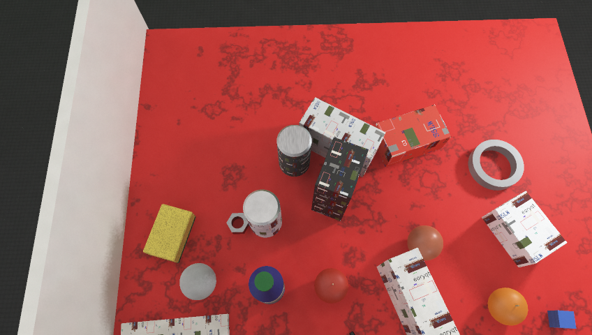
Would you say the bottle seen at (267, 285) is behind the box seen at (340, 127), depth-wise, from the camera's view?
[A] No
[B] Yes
A
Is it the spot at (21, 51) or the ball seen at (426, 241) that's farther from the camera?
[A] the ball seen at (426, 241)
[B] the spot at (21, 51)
B
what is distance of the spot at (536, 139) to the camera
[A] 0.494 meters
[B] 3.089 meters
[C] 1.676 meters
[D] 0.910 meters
D
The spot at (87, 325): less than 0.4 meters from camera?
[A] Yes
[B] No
B
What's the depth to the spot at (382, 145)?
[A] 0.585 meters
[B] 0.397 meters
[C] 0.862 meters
C
